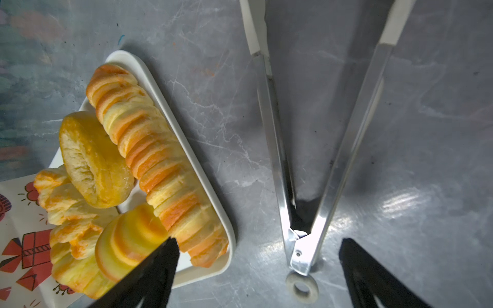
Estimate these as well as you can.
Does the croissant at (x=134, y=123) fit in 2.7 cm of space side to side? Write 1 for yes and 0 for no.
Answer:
0
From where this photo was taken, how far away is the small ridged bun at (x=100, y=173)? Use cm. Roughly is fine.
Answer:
16 cm
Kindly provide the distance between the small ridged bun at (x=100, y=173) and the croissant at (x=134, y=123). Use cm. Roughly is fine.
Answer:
6 cm
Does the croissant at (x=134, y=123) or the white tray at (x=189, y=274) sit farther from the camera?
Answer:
the white tray
